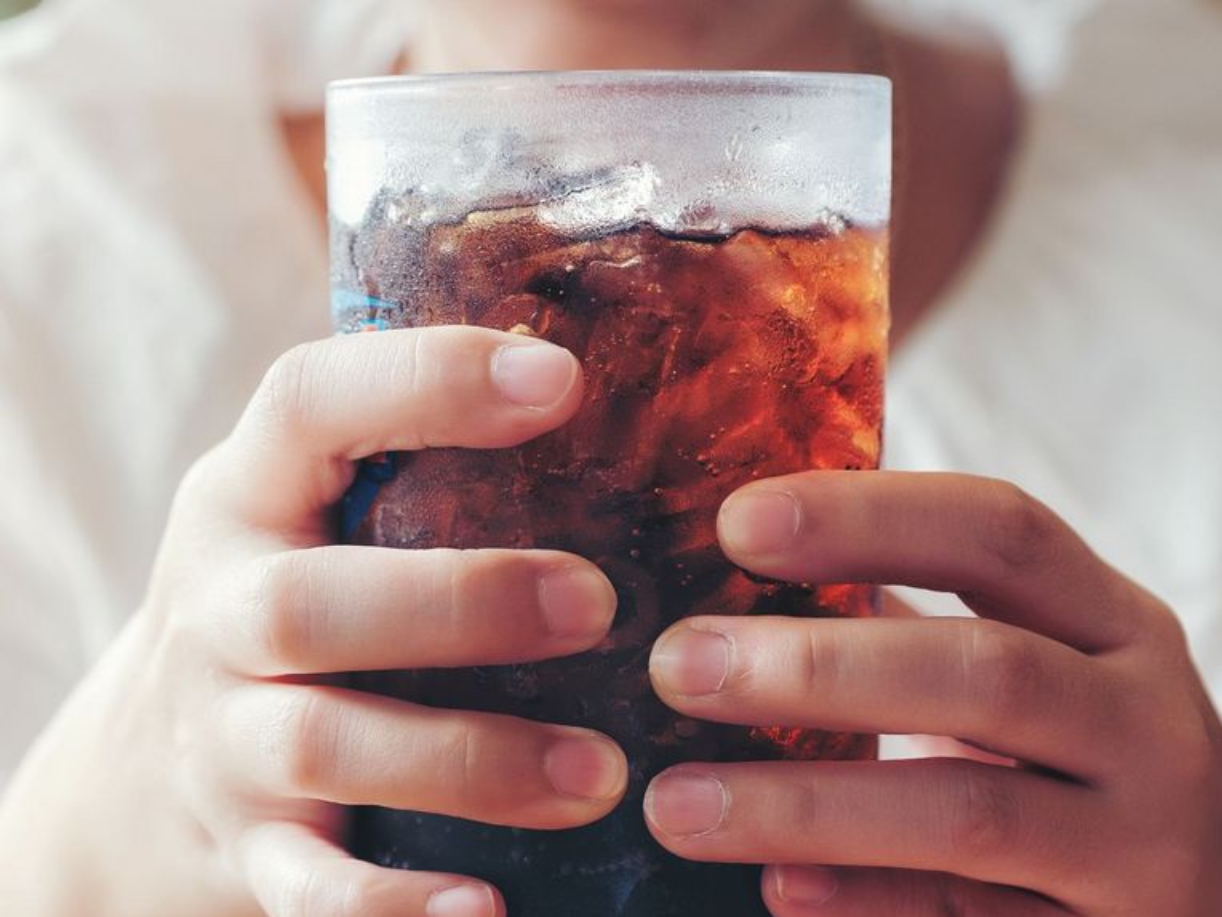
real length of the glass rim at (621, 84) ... 8cm
